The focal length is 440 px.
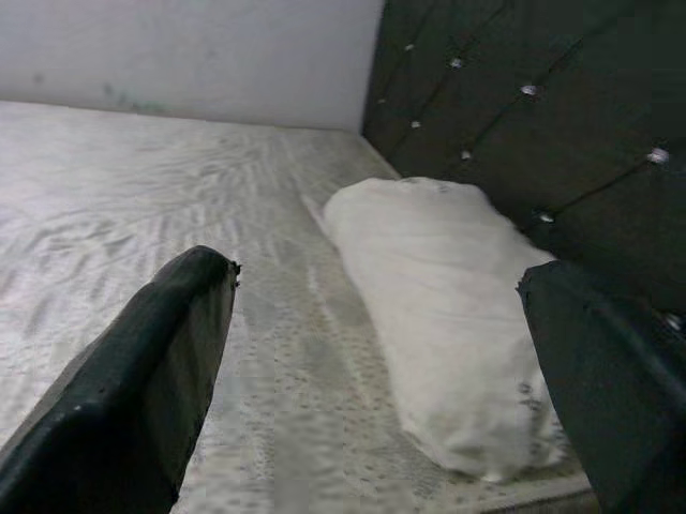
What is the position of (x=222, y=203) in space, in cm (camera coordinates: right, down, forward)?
(-27.3, -10.6, 98.3)

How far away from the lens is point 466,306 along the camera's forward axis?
22.08 inches

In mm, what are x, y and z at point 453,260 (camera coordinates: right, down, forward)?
(159, 14, 629)

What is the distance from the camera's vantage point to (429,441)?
1.641 feet

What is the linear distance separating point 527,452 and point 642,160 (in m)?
0.44

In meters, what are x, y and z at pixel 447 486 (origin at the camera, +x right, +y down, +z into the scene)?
(0.120, 0.272, 0.500)

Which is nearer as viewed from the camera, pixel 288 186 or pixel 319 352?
pixel 319 352

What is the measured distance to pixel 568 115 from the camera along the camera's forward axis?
735 mm

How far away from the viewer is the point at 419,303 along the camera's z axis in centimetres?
58.9

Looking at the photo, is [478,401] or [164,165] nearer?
[478,401]

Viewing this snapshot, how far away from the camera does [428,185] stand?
862mm

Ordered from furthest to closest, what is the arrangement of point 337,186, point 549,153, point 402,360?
point 337,186, point 549,153, point 402,360

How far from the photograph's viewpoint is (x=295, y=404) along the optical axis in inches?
21.90

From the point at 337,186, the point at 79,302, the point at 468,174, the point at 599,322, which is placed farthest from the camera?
the point at 337,186

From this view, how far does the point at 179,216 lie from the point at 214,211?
0.08 meters

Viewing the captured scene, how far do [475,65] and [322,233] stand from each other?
506 mm

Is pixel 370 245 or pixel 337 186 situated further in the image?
pixel 337 186

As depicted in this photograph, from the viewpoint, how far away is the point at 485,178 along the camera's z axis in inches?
37.10

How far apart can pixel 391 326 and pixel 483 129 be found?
0.56 meters

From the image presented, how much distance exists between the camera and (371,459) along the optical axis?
51.2 cm

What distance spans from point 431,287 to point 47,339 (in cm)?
51.6

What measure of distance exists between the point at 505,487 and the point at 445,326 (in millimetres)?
195

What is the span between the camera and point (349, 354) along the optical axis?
2.146 feet
